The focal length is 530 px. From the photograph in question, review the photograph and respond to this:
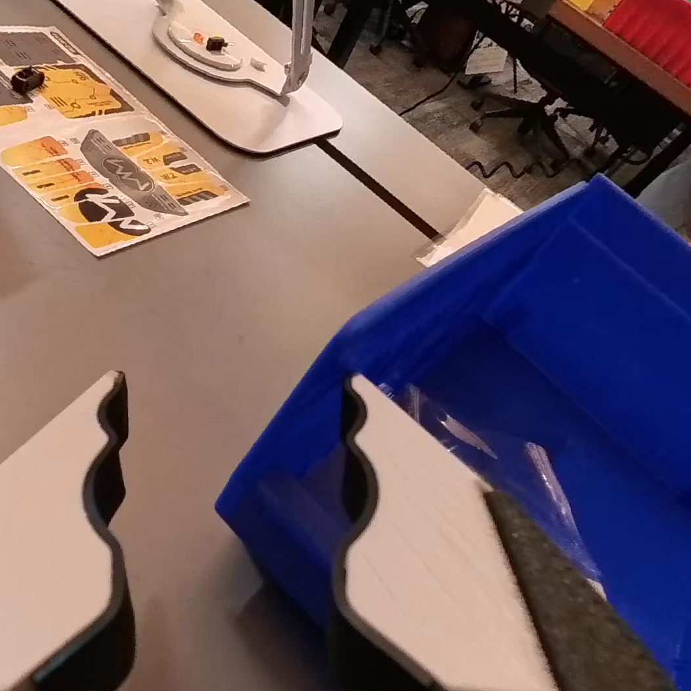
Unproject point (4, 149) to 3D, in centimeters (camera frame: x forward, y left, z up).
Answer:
(26.4, 17.8, 10.2)

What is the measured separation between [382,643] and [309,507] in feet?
0.306

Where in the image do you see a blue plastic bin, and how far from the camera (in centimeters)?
(599, 317), 36.3 centimeters

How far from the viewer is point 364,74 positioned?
313.2 centimetres

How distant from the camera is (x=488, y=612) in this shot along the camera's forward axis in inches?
2.83

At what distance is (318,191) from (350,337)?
0.956 feet

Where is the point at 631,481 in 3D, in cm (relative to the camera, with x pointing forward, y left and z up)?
(35.4, -17.0, -8.7)

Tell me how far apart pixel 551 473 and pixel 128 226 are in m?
0.269

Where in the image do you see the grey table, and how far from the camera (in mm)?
(21, 330), 197 mm

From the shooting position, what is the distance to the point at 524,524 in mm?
90

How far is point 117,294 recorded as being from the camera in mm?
238

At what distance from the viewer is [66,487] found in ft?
0.269

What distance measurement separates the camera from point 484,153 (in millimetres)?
3265

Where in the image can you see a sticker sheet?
(89,153)

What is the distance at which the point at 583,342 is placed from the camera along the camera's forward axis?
370 mm

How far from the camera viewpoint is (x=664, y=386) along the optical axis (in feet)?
1.176
